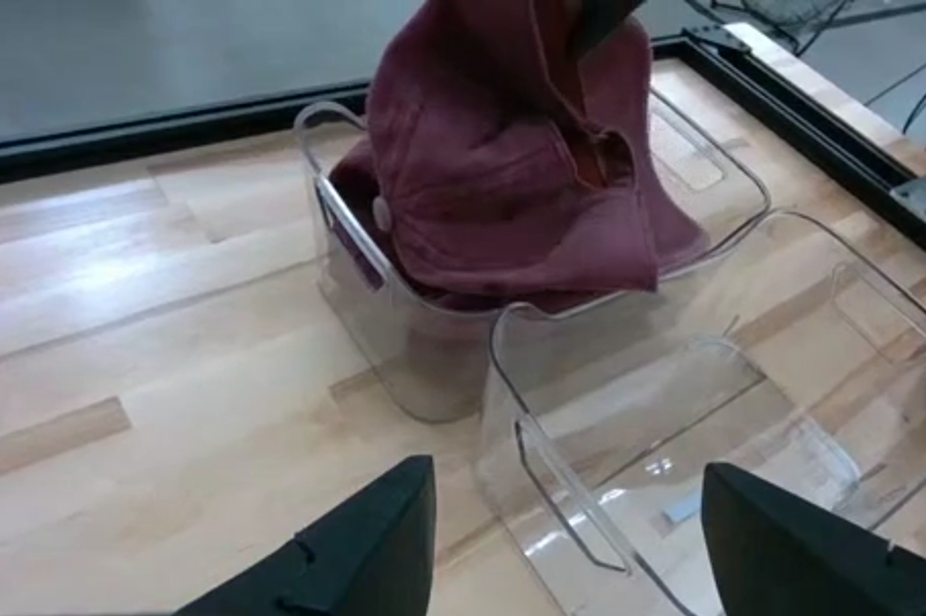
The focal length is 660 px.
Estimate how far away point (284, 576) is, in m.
0.067
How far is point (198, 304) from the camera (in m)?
0.391
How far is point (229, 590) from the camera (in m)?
0.064
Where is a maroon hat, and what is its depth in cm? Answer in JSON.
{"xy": [496, 182], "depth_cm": 34.7}
